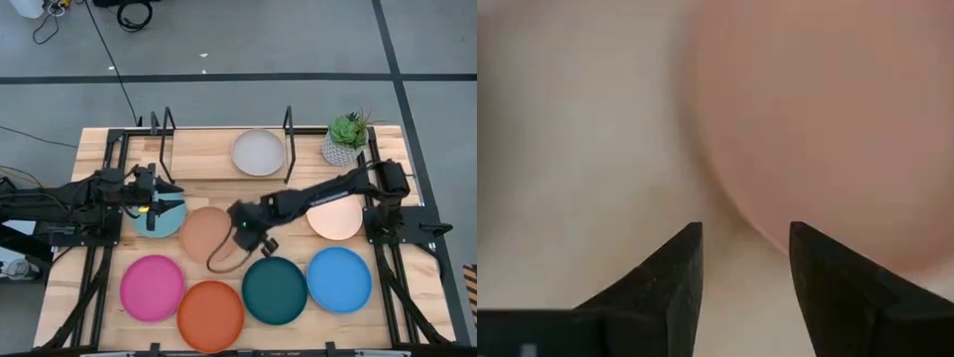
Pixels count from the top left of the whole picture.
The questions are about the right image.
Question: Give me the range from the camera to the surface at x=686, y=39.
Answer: 154 mm

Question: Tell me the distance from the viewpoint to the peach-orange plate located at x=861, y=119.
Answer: 176 mm

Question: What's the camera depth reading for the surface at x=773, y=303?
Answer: 160 mm

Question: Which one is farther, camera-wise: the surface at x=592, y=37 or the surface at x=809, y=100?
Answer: the surface at x=809, y=100

